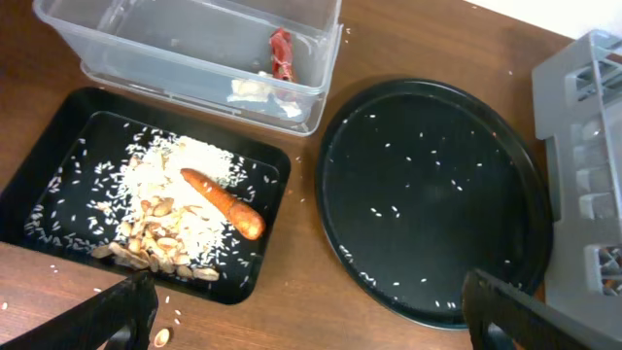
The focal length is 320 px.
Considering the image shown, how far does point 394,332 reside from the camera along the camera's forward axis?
15.08 inches

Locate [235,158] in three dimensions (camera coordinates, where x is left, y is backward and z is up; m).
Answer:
(0.100, -0.412, 0.022)

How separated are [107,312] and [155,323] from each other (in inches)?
12.32

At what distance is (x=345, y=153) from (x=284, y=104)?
11.6 centimetres

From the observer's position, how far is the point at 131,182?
376 millimetres

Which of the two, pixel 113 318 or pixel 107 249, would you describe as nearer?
pixel 113 318

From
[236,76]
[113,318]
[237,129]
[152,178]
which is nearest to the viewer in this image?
[113,318]

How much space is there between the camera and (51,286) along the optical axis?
324mm

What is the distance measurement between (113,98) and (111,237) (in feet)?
0.552

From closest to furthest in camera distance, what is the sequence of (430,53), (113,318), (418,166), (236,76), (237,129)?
(113,318), (236,76), (237,129), (418,166), (430,53)

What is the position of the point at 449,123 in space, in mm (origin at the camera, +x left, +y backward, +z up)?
(-220, -505, 83)

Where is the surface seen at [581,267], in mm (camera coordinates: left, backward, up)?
(-352, -408, -120)

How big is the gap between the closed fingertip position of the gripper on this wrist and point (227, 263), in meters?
0.298

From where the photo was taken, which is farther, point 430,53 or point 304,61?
point 430,53

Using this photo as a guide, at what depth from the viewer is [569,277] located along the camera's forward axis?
41.7 centimetres

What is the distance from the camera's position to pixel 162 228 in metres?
0.365

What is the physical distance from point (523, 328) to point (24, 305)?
0.428 m

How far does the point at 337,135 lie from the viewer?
45.4 centimetres

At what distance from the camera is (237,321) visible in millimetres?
351

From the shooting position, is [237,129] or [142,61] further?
[237,129]

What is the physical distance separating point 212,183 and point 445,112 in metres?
0.378

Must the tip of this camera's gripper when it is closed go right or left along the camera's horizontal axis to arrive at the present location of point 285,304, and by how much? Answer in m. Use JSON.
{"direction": "left", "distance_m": 0.031}

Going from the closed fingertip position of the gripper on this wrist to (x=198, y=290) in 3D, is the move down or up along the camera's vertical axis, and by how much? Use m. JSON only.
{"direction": "down", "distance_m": 0.095}

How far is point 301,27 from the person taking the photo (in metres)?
0.497

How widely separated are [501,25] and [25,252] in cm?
83.2

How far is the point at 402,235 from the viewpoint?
0.422m

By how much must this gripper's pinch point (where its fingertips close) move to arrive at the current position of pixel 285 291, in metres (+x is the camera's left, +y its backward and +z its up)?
(0.031, -0.277, -0.102)
